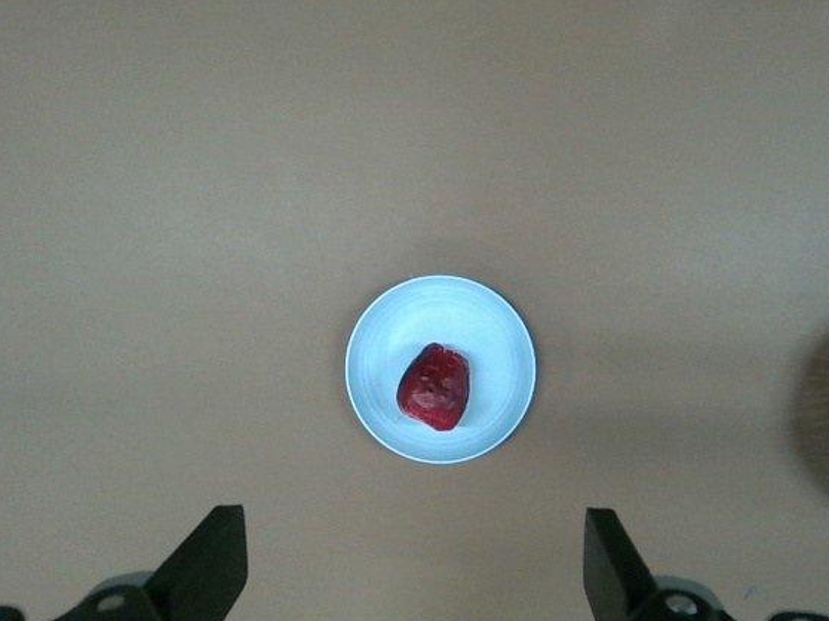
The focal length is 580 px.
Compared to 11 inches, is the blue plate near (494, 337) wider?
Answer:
Nope.
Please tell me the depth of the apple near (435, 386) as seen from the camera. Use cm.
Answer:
The range from the camera to the apple near (435, 386) is 54.1 centimeters.
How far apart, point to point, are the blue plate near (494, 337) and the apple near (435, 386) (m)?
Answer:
The actual distance between the blue plate near (494, 337) and the apple near (435, 386) is close to 0.104 meters.
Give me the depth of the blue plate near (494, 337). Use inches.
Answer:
The blue plate near (494, 337) appears at a camera distance of 24.1 inches.
